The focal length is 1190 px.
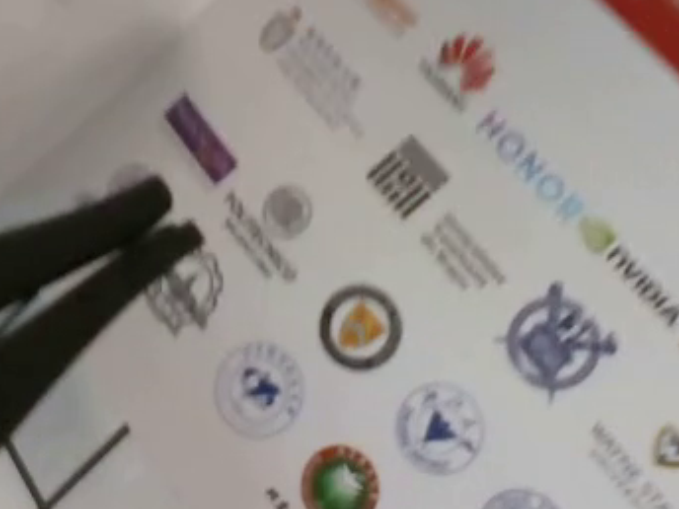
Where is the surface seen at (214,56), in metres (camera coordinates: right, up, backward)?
(-0.029, 0.046, -0.277)

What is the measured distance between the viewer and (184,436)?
25.9cm

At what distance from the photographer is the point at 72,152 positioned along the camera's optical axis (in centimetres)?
28.9

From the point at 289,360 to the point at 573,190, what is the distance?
0.222 feet

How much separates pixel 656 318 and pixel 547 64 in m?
0.06

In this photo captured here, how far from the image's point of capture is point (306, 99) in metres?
0.26

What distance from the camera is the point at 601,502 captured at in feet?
0.69

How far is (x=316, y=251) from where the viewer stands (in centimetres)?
25.0

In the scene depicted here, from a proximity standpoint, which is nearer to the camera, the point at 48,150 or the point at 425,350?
the point at 425,350

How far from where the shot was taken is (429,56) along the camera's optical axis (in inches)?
9.81

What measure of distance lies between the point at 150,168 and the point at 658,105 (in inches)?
4.56

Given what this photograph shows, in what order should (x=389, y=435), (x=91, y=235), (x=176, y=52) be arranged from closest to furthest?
(x=91, y=235)
(x=389, y=435)
(x=176, y=52)

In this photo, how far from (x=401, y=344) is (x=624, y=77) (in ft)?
0.22

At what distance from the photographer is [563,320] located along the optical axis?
22.3 cm

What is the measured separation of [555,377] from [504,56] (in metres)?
0.07

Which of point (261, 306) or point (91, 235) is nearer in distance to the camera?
point (91, 235)

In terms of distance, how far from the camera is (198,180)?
0.27m

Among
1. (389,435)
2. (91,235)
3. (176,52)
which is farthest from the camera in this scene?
(176,52)

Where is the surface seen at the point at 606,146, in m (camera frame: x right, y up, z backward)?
(0.051, 0.020, -0.228)

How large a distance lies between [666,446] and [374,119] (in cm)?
9.1

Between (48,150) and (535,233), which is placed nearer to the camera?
(535,233)

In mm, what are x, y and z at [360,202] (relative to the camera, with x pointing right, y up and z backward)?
(4, 11, -249)

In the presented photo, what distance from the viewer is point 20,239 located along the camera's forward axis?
0.627ft
